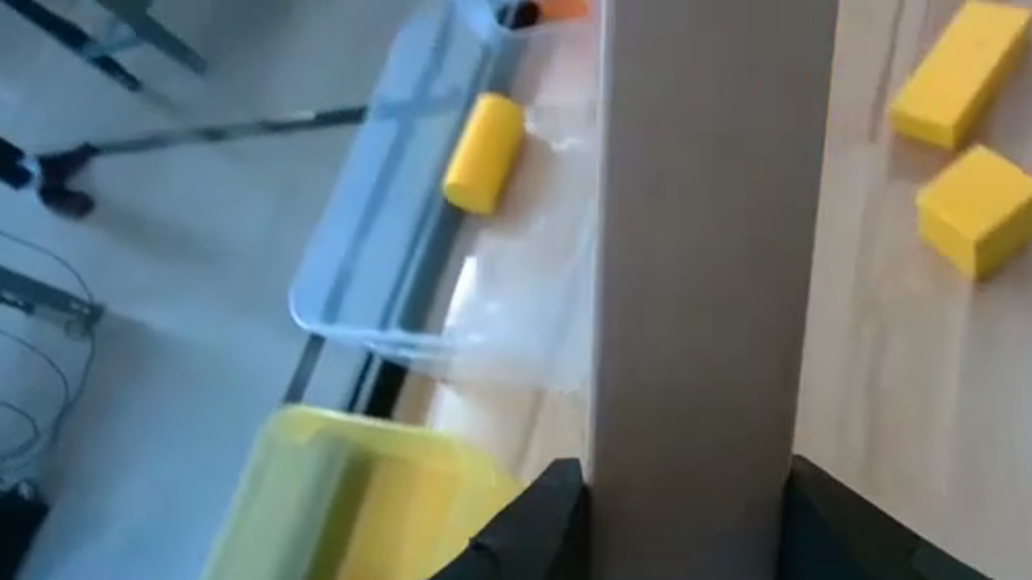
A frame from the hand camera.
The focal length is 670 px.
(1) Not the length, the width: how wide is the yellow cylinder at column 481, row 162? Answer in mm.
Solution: Around 33 millimetres, I'd say.
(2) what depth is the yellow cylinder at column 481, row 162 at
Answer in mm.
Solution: It's 373 millimetres away.
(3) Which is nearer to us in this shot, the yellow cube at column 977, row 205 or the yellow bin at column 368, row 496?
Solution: Pretty sure it's the yellow cube.
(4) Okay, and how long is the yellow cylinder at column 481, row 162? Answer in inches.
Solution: 2.7 inches or so.
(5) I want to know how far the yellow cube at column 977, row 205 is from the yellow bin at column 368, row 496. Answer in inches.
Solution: Around 12.2 inches.
